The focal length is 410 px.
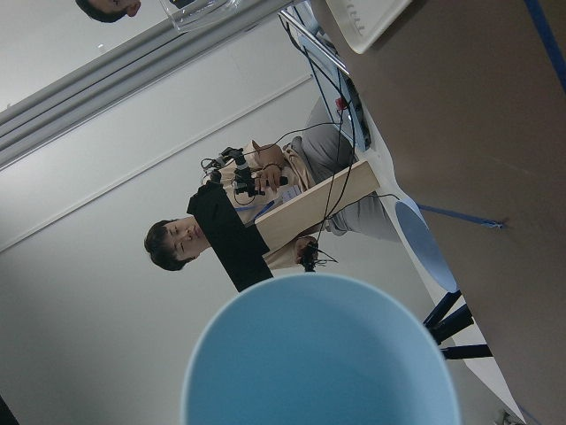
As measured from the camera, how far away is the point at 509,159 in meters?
0.357

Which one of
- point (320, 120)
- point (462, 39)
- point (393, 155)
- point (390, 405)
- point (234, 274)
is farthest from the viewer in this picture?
point (320, 120)

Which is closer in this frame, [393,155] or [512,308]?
[512,308]

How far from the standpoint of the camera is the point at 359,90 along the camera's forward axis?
629 millimetres

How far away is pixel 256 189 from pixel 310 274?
4.060ft

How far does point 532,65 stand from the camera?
0.275 meters

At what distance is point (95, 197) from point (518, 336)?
246.5cm

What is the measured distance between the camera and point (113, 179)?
98.99 inches

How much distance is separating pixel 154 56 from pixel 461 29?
0.428 metres

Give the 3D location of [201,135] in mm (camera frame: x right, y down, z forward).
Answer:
(-501, -487, 2507)

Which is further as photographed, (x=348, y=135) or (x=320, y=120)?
(x=320, y=120)

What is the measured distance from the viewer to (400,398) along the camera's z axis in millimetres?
187

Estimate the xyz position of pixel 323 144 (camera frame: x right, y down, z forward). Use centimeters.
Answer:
(14.5, -25.5, 149.6)

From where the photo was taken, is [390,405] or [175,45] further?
[175,45]

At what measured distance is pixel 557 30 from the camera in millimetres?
241

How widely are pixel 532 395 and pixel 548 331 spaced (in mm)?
226

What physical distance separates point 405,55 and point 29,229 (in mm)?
2691

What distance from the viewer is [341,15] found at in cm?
52.1

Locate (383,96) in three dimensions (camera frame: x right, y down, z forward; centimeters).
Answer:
(13.4, -15.8, 55.3)

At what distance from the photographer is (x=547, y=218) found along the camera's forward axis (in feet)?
1.149

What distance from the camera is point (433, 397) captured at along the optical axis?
175mm

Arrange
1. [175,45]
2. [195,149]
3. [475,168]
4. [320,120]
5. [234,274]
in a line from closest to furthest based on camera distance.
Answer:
[475,168]
[175,45]
[234,274]
[320,120]
[195,149]

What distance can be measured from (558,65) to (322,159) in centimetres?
130.2
